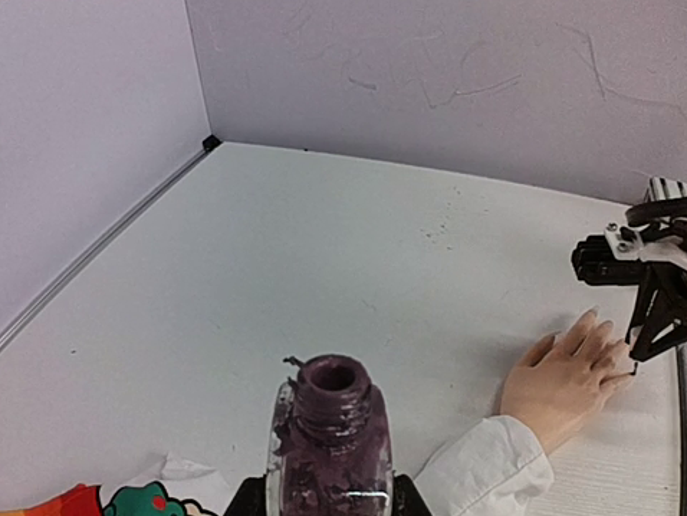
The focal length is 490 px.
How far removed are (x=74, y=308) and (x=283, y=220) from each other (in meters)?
0.290

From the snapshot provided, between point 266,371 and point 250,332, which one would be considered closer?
point 266,371

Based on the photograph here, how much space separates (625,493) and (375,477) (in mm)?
360

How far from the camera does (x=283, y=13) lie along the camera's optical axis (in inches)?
26.61

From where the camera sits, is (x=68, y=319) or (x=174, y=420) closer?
(x=174, y=420)

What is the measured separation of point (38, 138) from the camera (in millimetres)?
529

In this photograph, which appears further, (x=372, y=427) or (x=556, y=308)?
(x=556, y=308)

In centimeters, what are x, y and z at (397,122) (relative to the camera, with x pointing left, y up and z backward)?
(-8.3, 20.5, -72.4)

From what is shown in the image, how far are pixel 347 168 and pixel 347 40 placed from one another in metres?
0.191

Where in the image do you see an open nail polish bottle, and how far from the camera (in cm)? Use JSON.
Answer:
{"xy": [332, 477], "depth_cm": 7.4}

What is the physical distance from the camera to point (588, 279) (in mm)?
312

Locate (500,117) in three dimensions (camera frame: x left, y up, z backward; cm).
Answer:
(-22.5, 19.9, -65.4)

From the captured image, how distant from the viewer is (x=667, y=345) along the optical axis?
338 millimetres

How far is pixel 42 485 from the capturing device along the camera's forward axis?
352 mm

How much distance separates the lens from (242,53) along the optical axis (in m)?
0.748

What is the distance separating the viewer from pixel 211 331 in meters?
0.492

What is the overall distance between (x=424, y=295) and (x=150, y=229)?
0.388m

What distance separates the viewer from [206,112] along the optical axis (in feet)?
2.799
